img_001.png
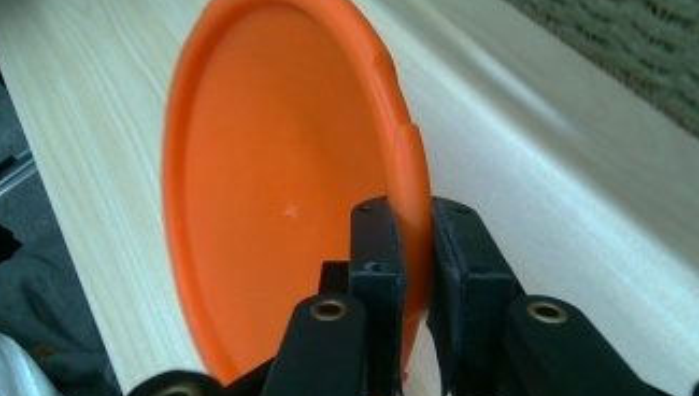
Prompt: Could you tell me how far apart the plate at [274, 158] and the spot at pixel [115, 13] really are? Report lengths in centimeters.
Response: About 21.5 cm.

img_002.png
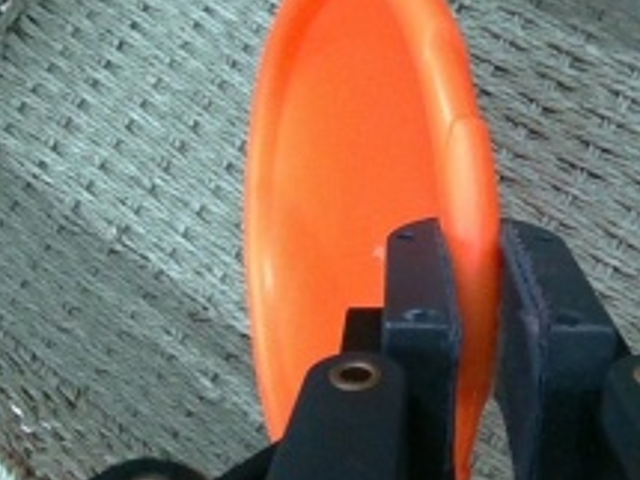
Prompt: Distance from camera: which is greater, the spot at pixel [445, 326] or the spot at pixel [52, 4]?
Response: The spot at pixel [52, 4].

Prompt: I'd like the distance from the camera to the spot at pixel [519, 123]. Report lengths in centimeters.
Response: About 23.4 cm.

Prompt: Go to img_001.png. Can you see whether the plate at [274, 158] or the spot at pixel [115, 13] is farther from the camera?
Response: The spot at pixel [115, 13].

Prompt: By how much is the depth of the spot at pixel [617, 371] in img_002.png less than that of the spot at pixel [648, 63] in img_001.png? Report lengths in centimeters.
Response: 10.8 cm.

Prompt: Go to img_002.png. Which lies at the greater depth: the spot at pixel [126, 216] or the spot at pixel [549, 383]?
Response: The spot at pixel [126, 216].

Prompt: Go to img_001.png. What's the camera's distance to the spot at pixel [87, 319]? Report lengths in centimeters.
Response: About 32.0 cm.

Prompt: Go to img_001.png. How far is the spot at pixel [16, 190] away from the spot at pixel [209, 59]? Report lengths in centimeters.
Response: About 137.6 cm.

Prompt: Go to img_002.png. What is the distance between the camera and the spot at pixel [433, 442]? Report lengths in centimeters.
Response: About 7.7 cm.

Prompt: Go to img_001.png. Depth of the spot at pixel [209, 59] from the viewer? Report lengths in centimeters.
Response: About 19.0 cm.

